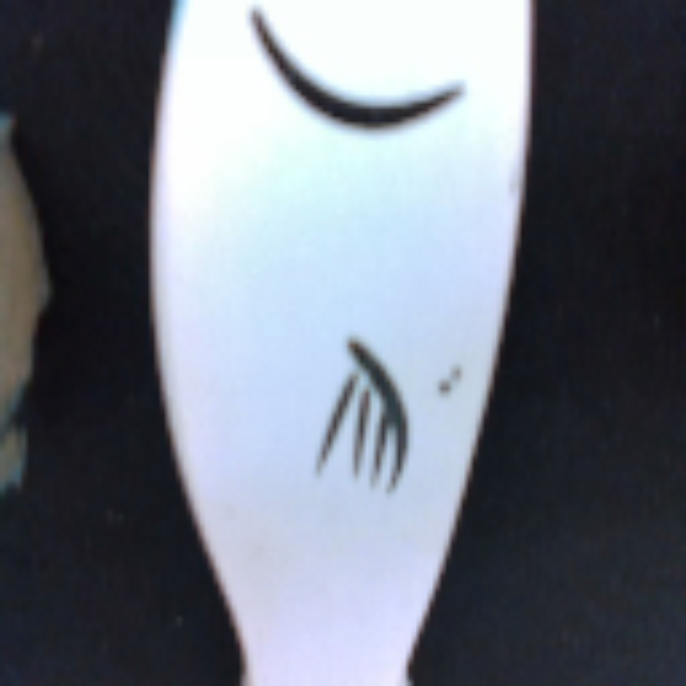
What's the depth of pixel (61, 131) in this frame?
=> Approx. 7.2 centimetres.
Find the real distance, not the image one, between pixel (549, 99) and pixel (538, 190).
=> Approx. 0.7 centimetres.
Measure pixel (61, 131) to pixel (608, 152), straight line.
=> Approx. 6.0 centimetres.
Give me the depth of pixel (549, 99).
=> Approx. 7.1 centimetres.
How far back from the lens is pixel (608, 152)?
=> Approx. 7.4 centimetres.
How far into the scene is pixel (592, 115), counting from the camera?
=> Approx. 7.2 centimetres.
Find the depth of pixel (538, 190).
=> Approx. 7.4 centimetres.
